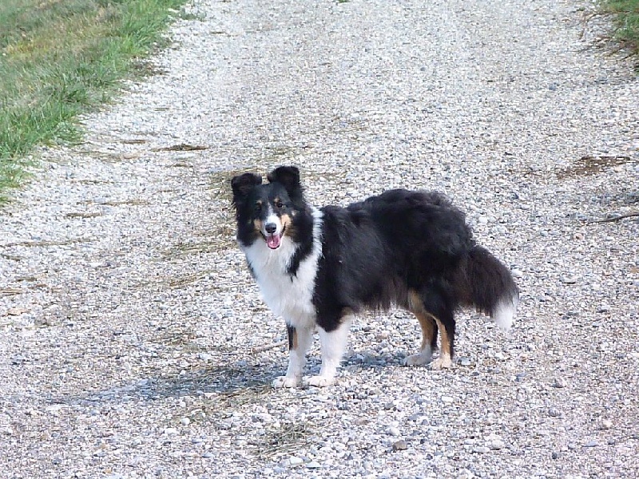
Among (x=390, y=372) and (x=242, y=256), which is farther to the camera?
(x=242, y=256)

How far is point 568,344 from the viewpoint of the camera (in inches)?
508

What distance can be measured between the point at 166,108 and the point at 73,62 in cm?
339

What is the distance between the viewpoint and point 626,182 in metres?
19.9

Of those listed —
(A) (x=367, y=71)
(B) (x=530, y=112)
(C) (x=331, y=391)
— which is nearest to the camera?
(C) (x=331, y=391)

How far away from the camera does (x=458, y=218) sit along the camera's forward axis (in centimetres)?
1329

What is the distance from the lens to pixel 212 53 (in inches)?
1492

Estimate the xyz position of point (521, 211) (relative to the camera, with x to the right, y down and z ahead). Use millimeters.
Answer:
(1928, -270, 19062)

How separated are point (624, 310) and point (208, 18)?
97.7 feet

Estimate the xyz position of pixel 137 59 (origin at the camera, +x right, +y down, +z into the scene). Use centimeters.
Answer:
(-318, -315, 3506)

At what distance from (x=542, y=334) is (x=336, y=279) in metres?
1.49

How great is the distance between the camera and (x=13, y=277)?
728 inches

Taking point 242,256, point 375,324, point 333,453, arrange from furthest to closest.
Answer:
point 242,256 → point 375,324 → point 333,453

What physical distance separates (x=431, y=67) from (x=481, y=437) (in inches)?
902

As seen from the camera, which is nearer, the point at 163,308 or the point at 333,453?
the point at 333,453

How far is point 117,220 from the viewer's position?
838 inches

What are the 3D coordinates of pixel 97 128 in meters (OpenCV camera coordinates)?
(-3.08, -1.54, 27.83)

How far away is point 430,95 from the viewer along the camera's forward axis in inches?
1161

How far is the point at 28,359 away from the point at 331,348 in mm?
2951

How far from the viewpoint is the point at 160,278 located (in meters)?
17.7

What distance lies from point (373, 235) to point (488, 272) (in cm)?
81

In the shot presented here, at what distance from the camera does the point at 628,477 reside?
30.3ft

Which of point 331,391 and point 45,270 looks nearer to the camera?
point 331,391
